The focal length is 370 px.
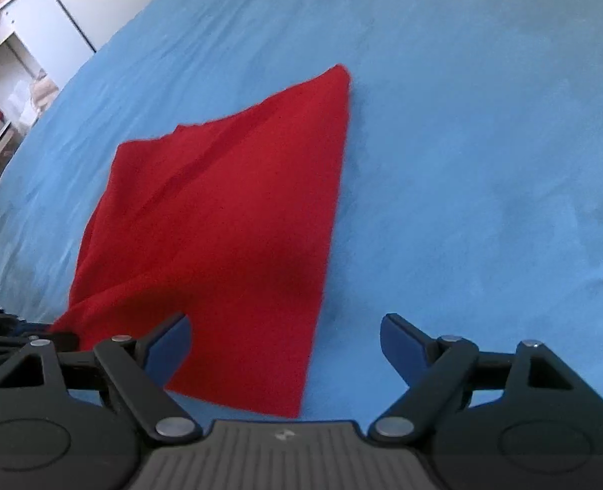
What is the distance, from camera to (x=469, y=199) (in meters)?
0.254

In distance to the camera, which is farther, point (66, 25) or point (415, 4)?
point (66, 25)

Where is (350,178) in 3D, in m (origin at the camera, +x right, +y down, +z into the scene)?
(0.040, -0.054, 0.300)

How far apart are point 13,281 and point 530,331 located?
56.2 cm

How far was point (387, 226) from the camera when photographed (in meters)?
0.263

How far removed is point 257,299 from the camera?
24.8cm

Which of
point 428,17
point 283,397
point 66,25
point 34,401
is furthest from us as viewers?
point 66,25

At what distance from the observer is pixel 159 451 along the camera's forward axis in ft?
0.169

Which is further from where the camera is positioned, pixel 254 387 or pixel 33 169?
pixel 33 169

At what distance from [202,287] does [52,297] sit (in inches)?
8.82

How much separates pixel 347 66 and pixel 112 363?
0.418 m

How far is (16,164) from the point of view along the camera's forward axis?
1.913 feet

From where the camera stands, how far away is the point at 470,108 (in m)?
0.304

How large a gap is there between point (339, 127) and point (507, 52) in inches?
9.21

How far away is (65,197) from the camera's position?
1.487 ft

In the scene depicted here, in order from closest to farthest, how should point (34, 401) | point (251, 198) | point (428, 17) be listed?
point (34, 401)
point (251, 198)
point (428, 17)

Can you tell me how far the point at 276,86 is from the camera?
0.424 meters

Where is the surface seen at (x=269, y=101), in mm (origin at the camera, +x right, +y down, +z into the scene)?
(-32, -147, 360)

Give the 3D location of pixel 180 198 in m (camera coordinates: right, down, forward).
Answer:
(-0.109, -0.042, 0.324)

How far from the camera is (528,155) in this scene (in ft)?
0.840

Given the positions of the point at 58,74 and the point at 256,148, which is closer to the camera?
the point at 256,148

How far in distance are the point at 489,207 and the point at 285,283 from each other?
0.156 meters

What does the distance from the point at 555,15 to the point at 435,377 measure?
0.548 m
